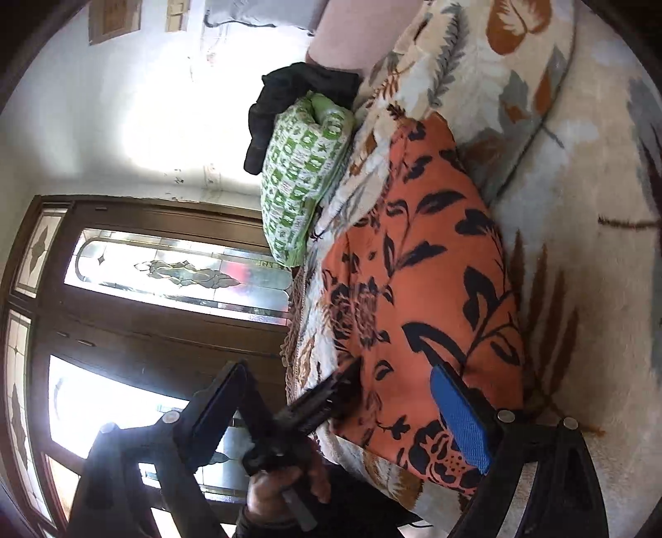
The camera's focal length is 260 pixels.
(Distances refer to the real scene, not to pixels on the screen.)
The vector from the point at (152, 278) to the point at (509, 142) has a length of 1.384m.
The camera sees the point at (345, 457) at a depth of 0.326m.
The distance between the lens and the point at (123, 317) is 0.897m.
